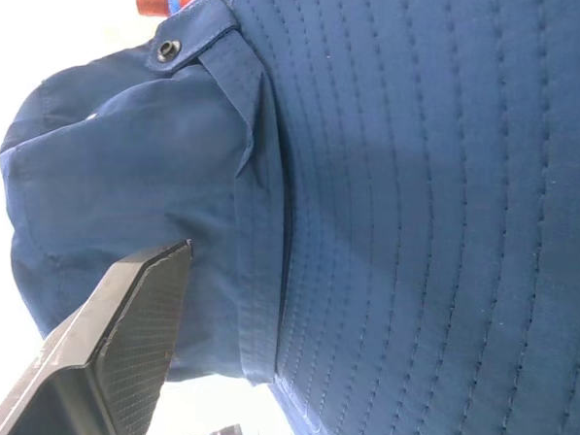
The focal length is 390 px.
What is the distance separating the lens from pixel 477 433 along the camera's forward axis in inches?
3.21

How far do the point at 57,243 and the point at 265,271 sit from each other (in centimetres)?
7.8

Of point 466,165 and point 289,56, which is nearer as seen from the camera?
point 466,165

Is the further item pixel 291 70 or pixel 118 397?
pixel 291 70

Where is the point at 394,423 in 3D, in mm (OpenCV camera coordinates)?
(29, 57, 104)

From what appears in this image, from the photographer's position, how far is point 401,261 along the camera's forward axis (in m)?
0.097

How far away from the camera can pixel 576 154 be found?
68mm

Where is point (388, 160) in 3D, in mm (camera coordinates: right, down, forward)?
(25, -14, 98)

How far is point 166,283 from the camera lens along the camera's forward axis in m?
0.084

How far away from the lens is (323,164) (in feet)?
0.405

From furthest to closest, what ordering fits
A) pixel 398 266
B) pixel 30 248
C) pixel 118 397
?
pixel 30 248, pixel 398 266, pixel 118 397

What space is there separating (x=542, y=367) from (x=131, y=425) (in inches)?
3.06

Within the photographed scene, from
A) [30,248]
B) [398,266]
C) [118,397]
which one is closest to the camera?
[118,397]

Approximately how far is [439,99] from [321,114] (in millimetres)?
44

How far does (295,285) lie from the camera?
0.478ft

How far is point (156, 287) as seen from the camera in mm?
79

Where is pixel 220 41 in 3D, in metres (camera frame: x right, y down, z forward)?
(-0.027, -0.067, 0.146)

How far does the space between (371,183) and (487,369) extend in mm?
53

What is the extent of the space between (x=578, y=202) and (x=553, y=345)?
0.027 metres

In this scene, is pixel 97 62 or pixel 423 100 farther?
pixel 97 62

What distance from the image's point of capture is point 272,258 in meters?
0.143

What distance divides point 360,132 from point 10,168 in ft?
0.423

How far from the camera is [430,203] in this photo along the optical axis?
88 millimetres
